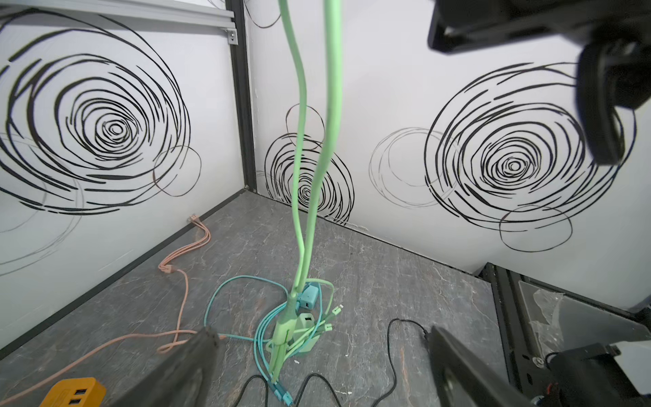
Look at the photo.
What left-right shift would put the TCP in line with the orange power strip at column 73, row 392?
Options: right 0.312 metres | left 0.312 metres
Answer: left 0.312 metres
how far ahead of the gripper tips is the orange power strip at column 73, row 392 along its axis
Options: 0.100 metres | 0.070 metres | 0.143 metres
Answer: 0.100 metres
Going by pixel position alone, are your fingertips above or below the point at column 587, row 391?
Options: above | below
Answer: above
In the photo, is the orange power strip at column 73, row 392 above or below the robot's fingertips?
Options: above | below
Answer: below
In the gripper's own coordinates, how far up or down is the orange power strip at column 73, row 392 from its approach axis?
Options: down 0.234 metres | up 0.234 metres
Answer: down 0.234 metres
